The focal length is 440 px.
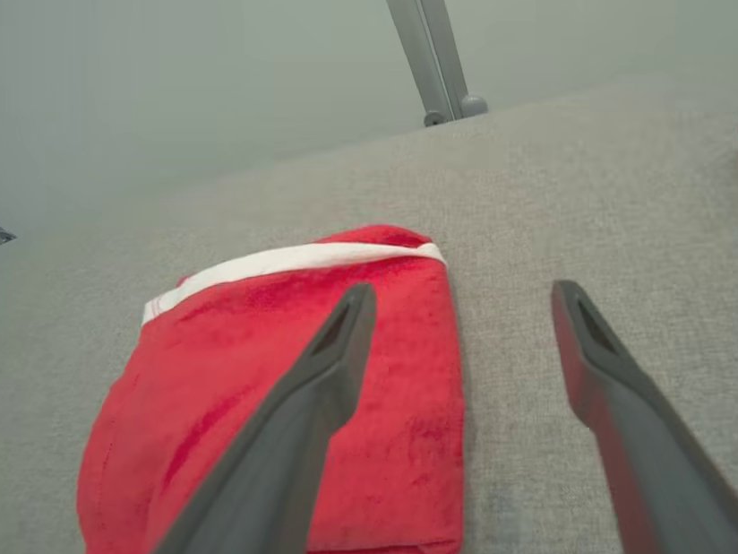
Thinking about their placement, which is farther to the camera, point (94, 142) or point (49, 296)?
point (94, 142)

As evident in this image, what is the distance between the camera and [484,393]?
0.625 ft

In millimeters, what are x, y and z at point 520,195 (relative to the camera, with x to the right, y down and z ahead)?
(94, -51, 265)

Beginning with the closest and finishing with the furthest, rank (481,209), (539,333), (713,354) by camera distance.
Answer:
(713,354)
(539,333)
(481,209)

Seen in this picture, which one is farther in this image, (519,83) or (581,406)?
(519,83)

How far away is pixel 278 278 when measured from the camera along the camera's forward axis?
0.228 metres

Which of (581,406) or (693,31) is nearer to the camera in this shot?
(581,406)

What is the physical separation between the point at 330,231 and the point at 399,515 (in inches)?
7.90

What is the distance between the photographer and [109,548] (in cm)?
19.8

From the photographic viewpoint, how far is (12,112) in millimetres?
820

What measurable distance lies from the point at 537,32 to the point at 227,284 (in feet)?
1.850

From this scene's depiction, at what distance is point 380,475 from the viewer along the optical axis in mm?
158

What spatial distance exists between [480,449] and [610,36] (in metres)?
0.613

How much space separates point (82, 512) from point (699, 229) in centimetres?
31.2

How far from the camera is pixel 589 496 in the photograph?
0.495 ft

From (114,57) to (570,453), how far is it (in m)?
0.818

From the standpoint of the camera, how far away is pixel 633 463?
2.40 inches

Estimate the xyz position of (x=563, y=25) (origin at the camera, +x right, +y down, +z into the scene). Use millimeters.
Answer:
(262, -343, 554)

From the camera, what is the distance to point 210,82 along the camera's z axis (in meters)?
0.712

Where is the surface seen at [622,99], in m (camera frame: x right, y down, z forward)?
(0.189, -0.134, 0.302)

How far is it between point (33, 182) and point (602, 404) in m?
1.115

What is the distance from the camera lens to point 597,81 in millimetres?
593

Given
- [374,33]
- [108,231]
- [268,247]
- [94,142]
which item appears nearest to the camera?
[268,247]
